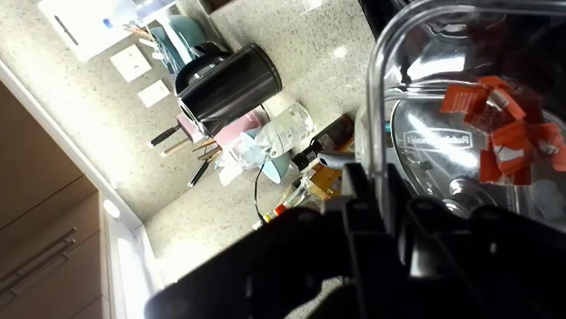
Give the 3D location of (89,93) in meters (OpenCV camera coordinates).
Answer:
(-0.810, -0.276, 1.694)

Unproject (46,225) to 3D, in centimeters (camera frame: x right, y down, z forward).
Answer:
(-77.5, 21.7, 134.3)

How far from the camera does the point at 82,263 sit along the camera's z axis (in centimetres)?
95.3

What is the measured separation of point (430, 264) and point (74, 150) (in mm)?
1576

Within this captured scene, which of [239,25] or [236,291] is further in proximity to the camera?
[239,25]

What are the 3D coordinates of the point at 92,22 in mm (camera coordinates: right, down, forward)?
(-726, -524, 1536)

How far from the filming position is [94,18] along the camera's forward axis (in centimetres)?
153.3

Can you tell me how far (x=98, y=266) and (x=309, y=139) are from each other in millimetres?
608

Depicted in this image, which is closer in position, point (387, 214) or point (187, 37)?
point (387, 214)

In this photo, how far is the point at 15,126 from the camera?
127.8 cm

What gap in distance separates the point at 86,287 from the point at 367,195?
2.790 ft

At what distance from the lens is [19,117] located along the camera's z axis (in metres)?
1.279

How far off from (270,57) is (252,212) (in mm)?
658

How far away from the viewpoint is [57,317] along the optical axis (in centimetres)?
77.5

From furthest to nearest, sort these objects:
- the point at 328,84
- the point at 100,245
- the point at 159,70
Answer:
the point at 159,70 > the point at 100,245 > the point at 328,84

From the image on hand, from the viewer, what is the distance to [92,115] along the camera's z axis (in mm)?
1722

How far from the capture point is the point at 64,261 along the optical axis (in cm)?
101.4

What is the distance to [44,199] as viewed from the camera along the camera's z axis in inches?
52.50

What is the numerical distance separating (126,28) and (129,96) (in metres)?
0.336

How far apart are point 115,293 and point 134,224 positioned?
0.991m

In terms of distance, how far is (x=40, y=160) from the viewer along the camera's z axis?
1321 millimetres

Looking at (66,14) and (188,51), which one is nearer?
(188,51)

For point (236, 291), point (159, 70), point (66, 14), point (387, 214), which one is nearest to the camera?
point (236, 291)
